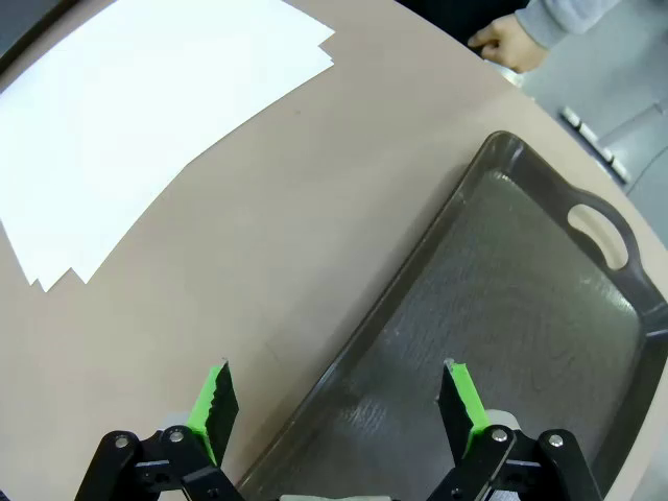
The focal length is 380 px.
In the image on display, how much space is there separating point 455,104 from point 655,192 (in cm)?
205.2

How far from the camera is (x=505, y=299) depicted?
0.271 m

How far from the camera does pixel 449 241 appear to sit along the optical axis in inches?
10.67

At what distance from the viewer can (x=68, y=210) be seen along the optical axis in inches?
9.39

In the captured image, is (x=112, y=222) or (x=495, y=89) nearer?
(x=112, y=222)

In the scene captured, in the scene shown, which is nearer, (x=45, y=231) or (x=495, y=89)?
(x=45, y=231)

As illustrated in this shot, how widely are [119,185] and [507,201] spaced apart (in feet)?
1.007

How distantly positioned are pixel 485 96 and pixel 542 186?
0.330ft

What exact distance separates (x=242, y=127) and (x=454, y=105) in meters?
0.182

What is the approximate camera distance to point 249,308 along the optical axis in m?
0.248

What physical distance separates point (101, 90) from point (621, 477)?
24.91 inches

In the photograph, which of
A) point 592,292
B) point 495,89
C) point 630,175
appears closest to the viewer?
point 592,292

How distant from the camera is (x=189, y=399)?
231mm

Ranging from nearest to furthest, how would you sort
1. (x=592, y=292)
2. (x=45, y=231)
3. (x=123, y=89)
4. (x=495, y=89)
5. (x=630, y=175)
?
(x=45, y=231) < (x=123, y=89) < (x=592, y=292) < (x=495, y=89) < (x=630, y=175)

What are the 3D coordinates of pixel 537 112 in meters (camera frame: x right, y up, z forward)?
(0.200, 0.150, 0.319)

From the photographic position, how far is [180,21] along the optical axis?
0.280 meters

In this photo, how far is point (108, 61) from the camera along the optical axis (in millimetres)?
263

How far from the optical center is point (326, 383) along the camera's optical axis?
0.732ft

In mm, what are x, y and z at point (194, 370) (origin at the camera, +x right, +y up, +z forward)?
(-96, -73, 236)

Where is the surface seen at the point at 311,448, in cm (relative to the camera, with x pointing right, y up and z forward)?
(-1.7, -12.4, 23.1)

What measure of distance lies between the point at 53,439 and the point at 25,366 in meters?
0.061

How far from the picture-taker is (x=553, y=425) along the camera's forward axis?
0.260 metres

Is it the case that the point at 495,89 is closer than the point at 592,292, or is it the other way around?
the point at 592,292
